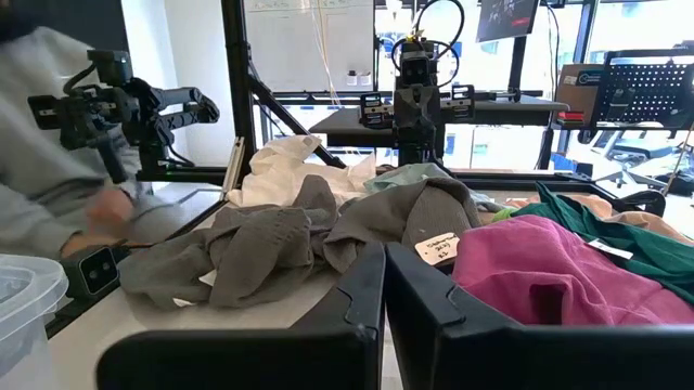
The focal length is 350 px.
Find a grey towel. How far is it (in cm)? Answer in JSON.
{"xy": [415, 211], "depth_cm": 43.4}
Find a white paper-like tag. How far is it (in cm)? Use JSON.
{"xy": [437, 249], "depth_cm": 39.3}
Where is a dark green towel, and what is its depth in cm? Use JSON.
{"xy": [662, 261], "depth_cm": 33.4}
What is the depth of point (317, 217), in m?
0.485
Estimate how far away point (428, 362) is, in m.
0.064
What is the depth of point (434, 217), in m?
0.427
